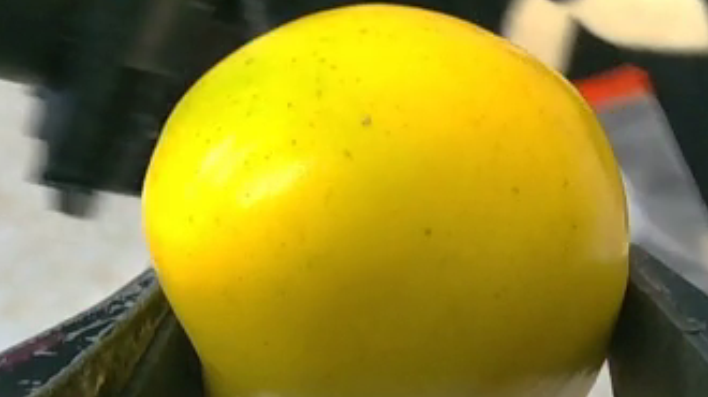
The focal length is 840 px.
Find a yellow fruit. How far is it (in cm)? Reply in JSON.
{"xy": [387, 211], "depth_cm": 9.4}
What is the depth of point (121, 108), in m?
0.221
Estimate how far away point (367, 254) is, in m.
0.095
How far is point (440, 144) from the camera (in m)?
0.096
